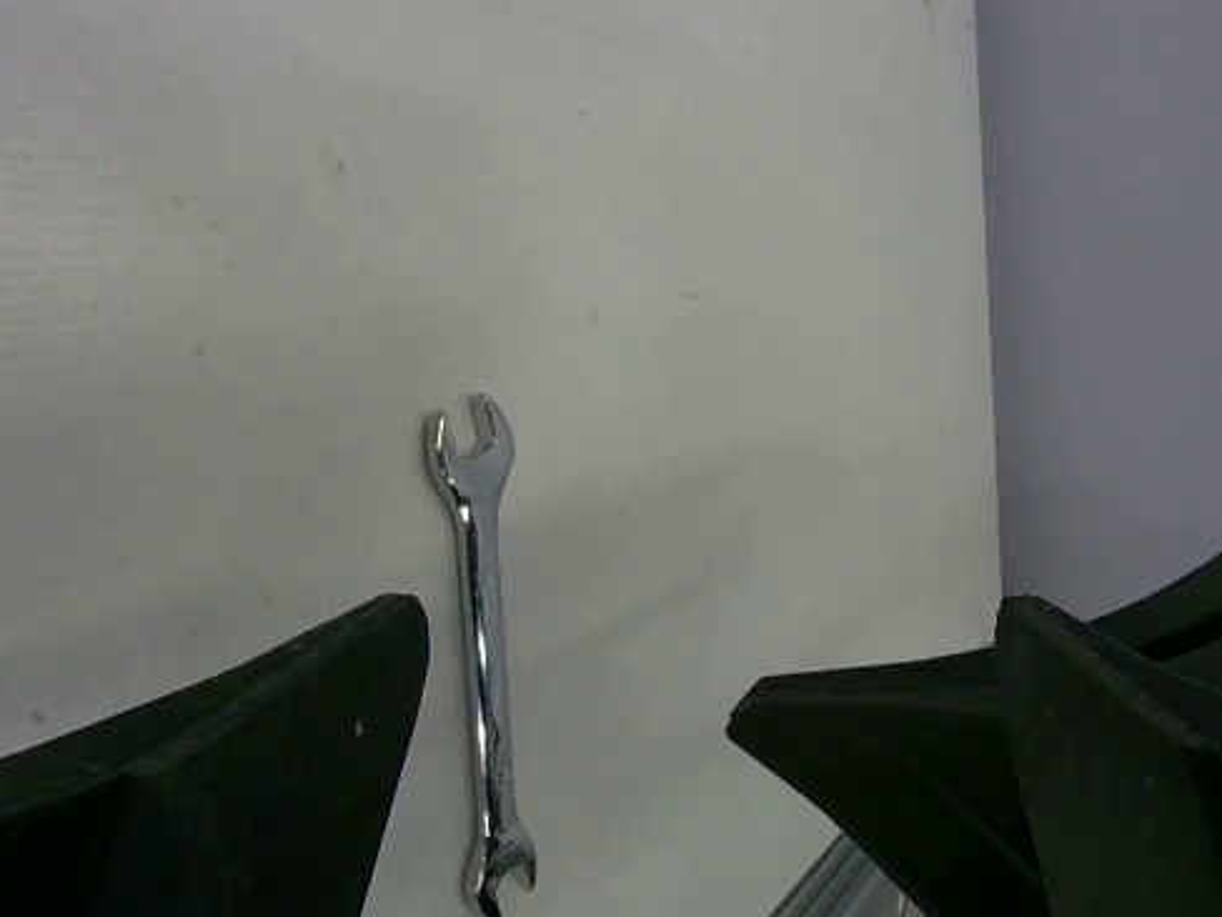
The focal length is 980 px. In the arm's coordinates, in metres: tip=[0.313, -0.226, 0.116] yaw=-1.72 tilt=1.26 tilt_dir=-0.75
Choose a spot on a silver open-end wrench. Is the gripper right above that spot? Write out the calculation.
Silver open-end wrench: pixel (469, 482)
Spot straight below the gripper: (220, 591)
Gap right in the picture: about 0.073 m
Gap up in the picture: about 0.026 m
Picture right, in the arm's axes = (cos(yaw), sin(yaw)) = (cos(-1.72), sin(-1.72)) = (-0.149, -0.989)
Picture up, in the arm's axes = (-sin(yaw), cos(yaw)) = (0.989, -0.149)
Move = gap right * picture right + gap up * picture up = 0.073 * (-0.149, -0.989) + 0.026 * (0.989, -0.149) = (0.015, -0.076) m
New position = tip + move = (0.313, -0.226) + (0.015, -0.076) = (0.328, -0.302) m
Length of the move = sqrt(0.015^2 + (-0.076)^2) = 0.077 m
Lined up (within 0.02 m)? 0.077 >= 0.02, so no
